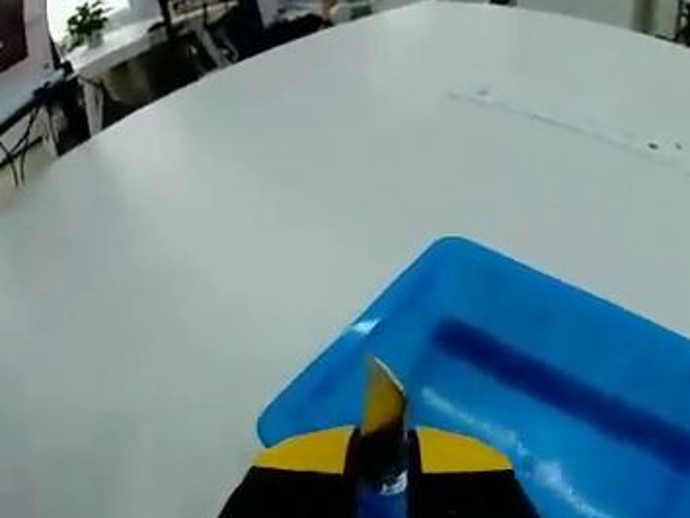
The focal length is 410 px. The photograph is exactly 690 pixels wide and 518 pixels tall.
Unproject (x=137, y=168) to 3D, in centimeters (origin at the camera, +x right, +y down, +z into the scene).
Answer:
(-24.7, -10.1, 43.5)

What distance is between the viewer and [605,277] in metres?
0.218

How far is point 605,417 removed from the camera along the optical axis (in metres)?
0.155

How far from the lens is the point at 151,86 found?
229.1 centimetres

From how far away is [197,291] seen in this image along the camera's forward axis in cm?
27.1

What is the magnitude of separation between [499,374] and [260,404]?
12.1cm

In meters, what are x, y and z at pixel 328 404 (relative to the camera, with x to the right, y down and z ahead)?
(-0.007, 0.059, 0.161)

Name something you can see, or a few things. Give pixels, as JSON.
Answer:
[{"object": "tweezers", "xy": [379, 396]}]

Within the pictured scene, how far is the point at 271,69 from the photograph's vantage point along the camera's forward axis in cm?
62.1

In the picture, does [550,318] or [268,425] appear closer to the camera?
[268,425]

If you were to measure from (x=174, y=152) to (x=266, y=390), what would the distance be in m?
0.343

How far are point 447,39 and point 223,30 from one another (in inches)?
72.48

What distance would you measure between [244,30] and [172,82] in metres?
0.566

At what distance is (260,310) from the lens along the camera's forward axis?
25.0 centimetres

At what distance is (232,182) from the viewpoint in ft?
1.209

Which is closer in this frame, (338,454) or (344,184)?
(338,454)

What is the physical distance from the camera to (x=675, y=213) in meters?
0.242

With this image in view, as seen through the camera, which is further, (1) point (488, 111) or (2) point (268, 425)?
(1) point (488, 111)
